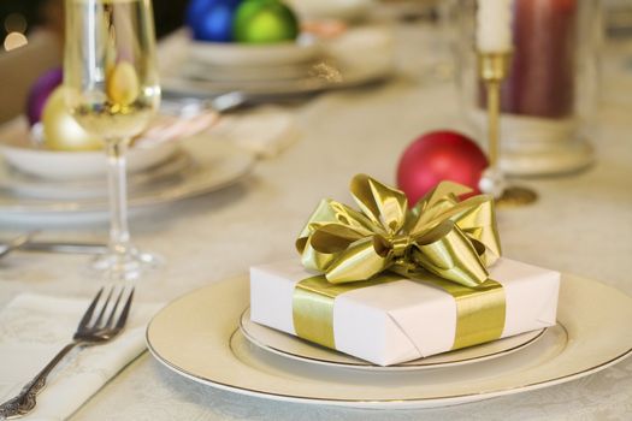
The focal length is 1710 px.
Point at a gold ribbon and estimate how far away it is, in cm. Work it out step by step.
Pixel: (403, 251)
Endpoints: (302, 254), (500, 251)
Apparent span = sqrt((500 - 302)^2 + (254 - 251)^2) = 198 px
Real span ≈ 11.8 cm
Depth = focal length * real span / apparent span = 1710 * 11.8 / 198 = 101.9 cm
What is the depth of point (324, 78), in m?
1.90
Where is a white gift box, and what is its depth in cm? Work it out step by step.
Pixel: (402, 309)
Endpoints: (250, 312), (556, 307)
Apparent span = sqrt((556 - 250)^2 + (312 - 307)^2) = 306 px
Real span ≈ 17.5 cm
Depth = focal length * real span / apparent span = 1710 * 17.5 / 306 = 97.8 cm
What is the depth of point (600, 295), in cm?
107.3
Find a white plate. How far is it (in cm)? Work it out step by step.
Pixel: (355, 363)
Endpoints: (242, 332), (541, 337)
Apparent span = sqrt((541 - 242)^2 + (337 - 332)^2) = 299 px
Real span ≈ 17.4 cm
Depth = focal length * real span / apparent span = 1710 * 17.4 / 299 = 99.5 cm
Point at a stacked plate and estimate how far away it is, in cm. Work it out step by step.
Pixel: (283, 66)
Endpoints: (163, 78), (391, 54)
Apparent span = sqrt((391 - 163)^2 + (78 - 54)^2) = 229 px
Real span ≈ 25.5 cm
Depth = focal length * real span / apparent span = 1710 * 25.5 / 229 = 190.4 cm
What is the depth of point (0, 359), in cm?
107.4
